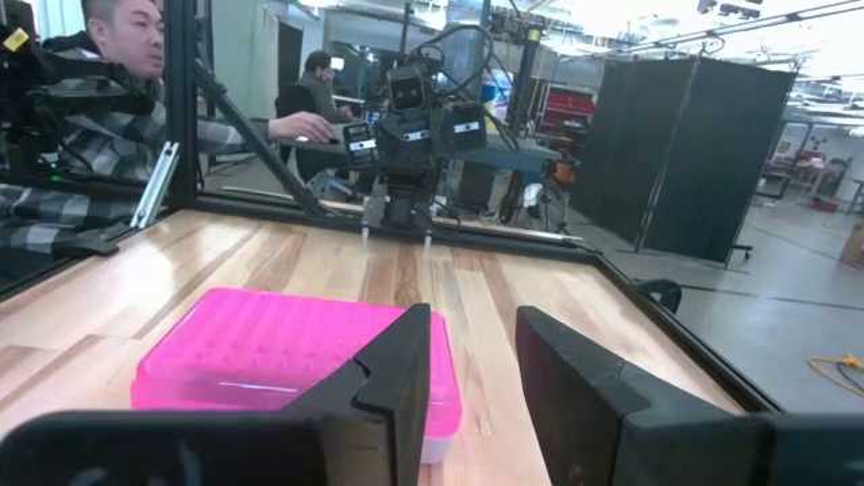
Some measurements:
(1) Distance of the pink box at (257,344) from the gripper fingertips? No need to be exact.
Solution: 24 centimetres.
